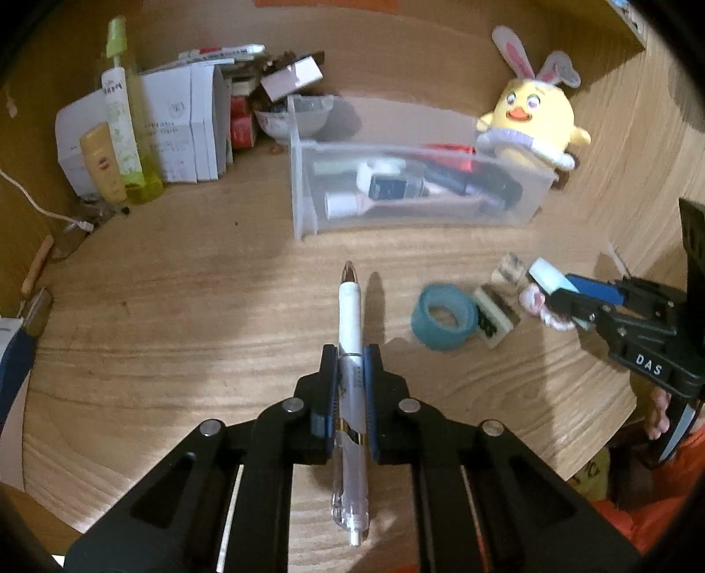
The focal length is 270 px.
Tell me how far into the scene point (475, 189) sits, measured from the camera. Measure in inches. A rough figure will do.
About 8 inches
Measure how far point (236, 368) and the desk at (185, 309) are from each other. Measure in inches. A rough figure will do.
About 2 inches
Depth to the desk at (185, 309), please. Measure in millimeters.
About 153 millimeters
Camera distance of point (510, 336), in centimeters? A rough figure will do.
About 16 centimeters
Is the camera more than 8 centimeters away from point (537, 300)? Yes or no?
Yes
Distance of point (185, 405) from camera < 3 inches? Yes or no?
No
